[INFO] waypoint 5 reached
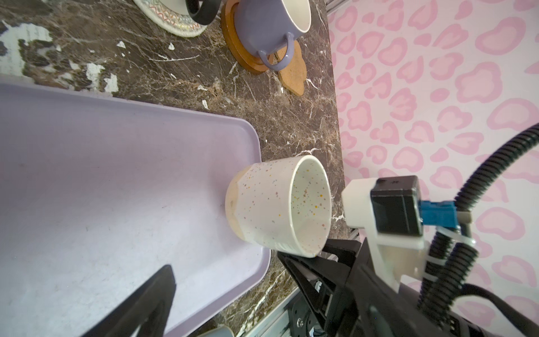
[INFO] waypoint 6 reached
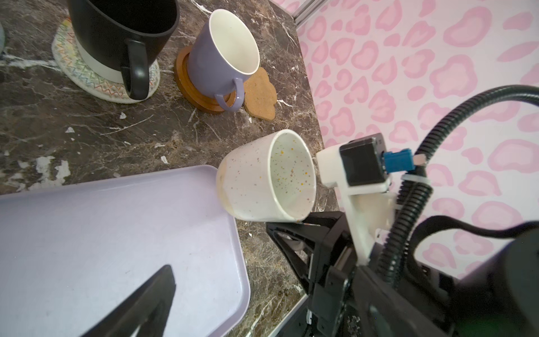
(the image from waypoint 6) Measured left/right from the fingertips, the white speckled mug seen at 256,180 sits 0.4cm left.
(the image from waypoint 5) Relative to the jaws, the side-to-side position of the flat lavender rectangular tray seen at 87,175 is 14.3cm left.
